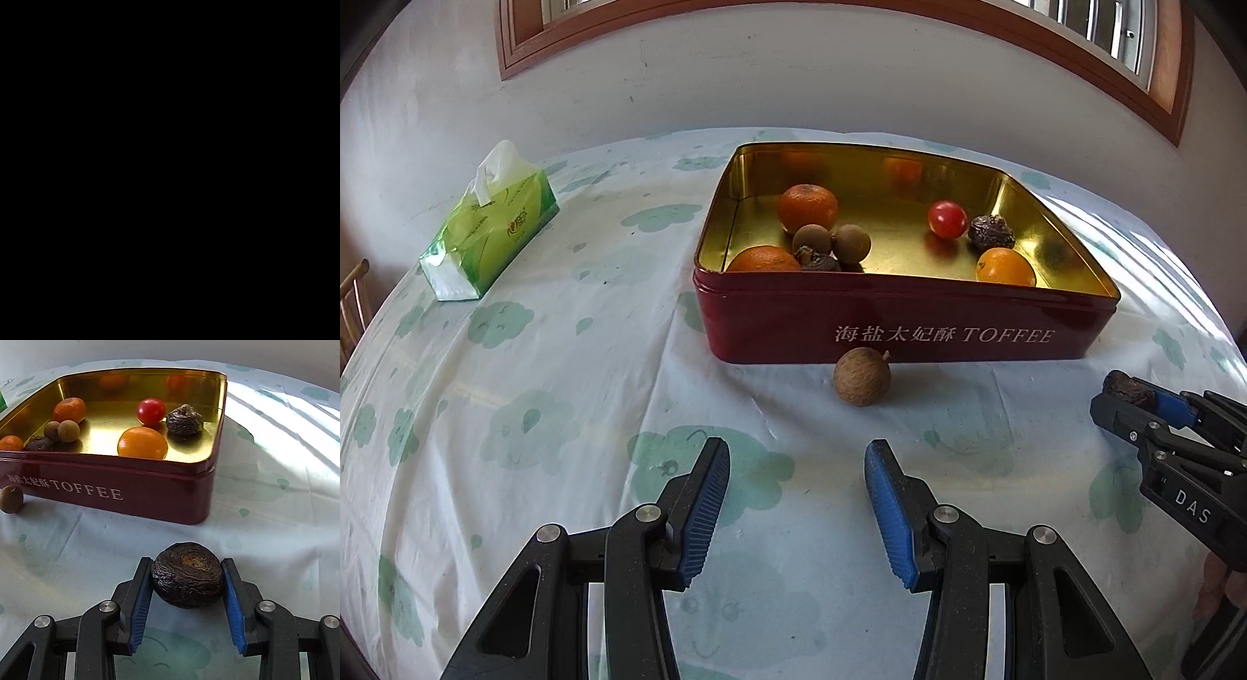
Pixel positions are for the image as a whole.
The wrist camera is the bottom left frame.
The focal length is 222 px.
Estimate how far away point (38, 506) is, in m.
0.157
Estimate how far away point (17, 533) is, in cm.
14.0
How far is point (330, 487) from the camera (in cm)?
17.4
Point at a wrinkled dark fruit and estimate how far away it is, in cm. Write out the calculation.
Pixel: (186, 575)
Endpoints: (152, 577), (222, 573)
Apparent size = √((222 - 152)² + (577 - 573)²) = 70 px
True size ≈ 3.4 cm
Distance = focal length · true size / apparent size = 222 · 3.4 / 70 = 10.8 cm
